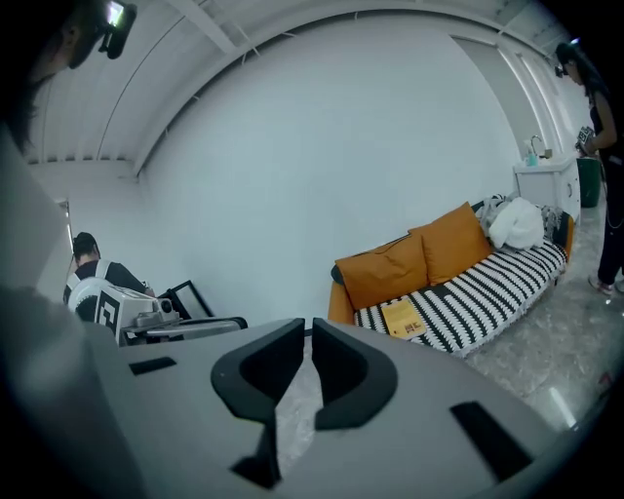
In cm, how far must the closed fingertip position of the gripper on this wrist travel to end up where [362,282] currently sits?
82.4

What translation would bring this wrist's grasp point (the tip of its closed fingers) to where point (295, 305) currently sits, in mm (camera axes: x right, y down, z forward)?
(-133, 451, 1197)

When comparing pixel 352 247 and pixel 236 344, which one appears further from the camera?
pixel 352 247

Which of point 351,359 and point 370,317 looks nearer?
point 351,359

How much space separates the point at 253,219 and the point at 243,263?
42.3 cm

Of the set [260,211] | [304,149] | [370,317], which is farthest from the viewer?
[260,211]

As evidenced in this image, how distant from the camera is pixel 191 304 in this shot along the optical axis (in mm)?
1504

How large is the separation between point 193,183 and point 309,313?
5.635 ft

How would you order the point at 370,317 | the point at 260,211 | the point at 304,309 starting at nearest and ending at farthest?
the point at 370,317, the point at 260,211, the point at 304,309

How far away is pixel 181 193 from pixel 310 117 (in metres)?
1.476

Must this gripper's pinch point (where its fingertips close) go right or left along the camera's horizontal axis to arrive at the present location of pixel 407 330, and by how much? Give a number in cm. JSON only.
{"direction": "right", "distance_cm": 45.7}

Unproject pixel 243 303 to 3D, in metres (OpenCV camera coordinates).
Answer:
(-0.709, 0.554, 1.420)

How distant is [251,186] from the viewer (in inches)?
43.23

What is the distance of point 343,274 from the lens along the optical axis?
0.891 m

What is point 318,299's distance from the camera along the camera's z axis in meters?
1.244

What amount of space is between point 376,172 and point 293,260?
91.1 centimetres

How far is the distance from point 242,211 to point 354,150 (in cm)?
99.7

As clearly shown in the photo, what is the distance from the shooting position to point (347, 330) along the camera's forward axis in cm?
8.5

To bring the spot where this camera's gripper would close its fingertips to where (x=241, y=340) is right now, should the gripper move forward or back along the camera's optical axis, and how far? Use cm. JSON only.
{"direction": "back", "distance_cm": 3.9}

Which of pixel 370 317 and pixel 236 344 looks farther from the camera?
pixel 370 317

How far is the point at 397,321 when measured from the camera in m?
0.661

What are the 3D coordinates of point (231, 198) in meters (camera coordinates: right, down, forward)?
(-0.689, -0.454, 1.153)

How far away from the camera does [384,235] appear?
1012 mm

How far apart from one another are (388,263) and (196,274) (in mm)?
1883

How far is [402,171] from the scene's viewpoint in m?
0.871

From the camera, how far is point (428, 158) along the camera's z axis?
0.801 m

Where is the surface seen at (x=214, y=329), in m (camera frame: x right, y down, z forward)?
(-0.086, 0.070, 0.108)
